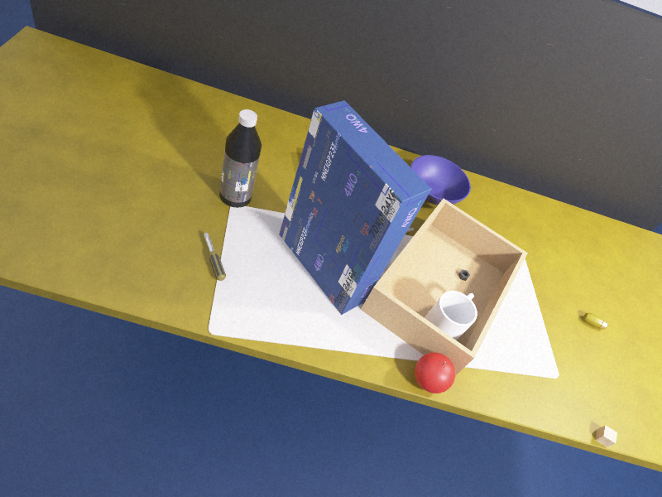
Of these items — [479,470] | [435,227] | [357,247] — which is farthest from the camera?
[479,470]

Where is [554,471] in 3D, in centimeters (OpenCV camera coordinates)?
(70.0, 70.0, 157.2)

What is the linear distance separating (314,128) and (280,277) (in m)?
0.285

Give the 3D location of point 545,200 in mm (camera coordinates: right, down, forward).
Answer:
(538, -119, 1255)

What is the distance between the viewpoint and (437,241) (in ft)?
3.485

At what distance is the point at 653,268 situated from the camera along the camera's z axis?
3.939 feet

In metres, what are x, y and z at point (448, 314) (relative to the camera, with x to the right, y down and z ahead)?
(0.220, 0.122, 0.933)

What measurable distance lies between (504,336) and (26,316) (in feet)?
4.282

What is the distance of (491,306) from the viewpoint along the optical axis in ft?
3.057

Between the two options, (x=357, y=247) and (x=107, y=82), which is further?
(x=107, y=82)

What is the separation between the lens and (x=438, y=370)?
806mm

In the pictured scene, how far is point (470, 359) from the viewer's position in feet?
2.700

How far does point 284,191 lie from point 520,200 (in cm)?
59.4

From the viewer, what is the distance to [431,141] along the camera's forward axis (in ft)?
4.123

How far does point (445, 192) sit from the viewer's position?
45.95 inches

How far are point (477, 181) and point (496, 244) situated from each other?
0.856ft

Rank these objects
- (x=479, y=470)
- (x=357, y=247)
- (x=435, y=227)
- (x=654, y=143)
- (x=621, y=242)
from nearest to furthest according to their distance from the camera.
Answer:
(x=357, y=247) < (x=435, y=227) < (x=654, y=143) < (x=621, y=242) < (x=479, y=470)

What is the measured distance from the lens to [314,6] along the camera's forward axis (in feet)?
3.458

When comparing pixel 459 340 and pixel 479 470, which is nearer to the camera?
pixel 459 340

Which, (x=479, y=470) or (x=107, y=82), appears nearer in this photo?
(x=107, y=82)

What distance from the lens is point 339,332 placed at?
0.869 metres

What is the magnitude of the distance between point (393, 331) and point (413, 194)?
0.310 meters

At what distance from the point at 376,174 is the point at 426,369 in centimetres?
33.5
